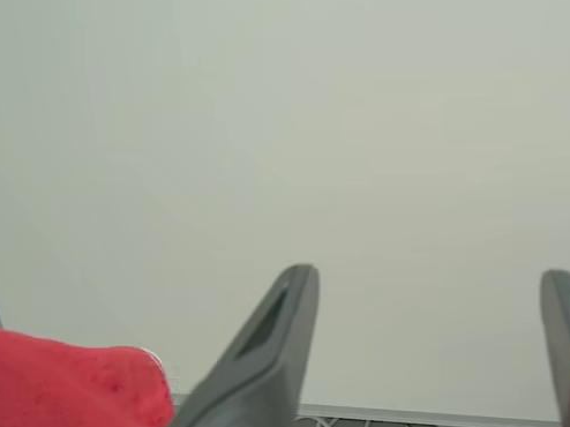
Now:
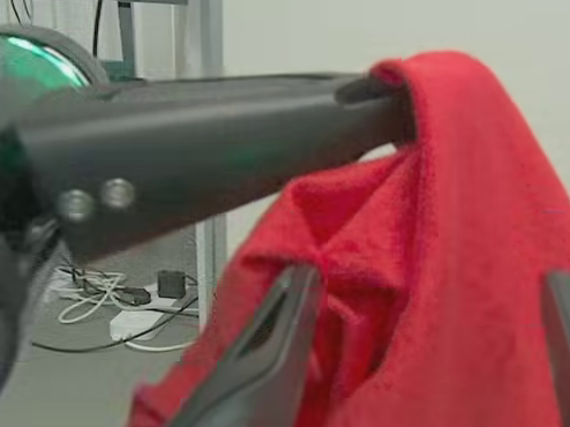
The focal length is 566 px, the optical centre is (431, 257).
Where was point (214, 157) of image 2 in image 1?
moved
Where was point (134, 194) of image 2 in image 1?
moved
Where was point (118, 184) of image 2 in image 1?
moved
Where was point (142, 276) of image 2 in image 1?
out of view
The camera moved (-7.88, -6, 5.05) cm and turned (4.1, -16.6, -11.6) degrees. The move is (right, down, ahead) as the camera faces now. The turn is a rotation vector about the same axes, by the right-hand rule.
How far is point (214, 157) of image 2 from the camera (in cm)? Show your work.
In image 1: it moved, so can't triangulate
Depth ≈ 9.1 cm
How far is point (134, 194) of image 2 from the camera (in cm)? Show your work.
In image 1: it moved, so can't triangulate
Depth ≈ 8.8 cm
